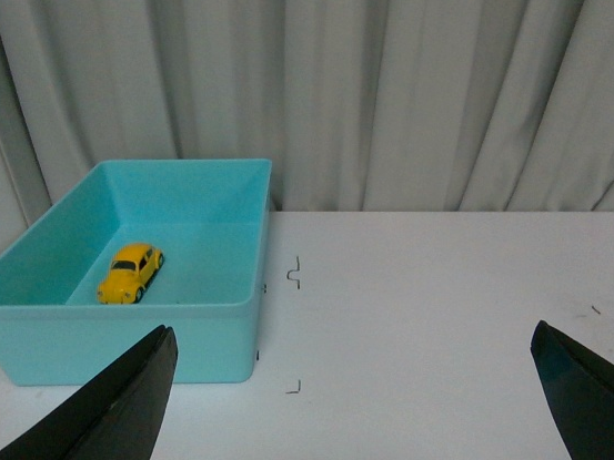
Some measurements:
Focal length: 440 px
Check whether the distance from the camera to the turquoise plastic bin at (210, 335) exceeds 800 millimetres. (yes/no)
no
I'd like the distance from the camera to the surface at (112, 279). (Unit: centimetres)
roughly 47.5 centimetres
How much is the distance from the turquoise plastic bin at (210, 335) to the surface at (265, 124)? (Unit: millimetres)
roughly 332 millimetres
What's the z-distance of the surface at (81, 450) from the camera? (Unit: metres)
roughly 0.065 metres
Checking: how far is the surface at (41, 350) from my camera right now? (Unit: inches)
roughly 15.0 inches
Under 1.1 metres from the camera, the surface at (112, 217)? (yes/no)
yes
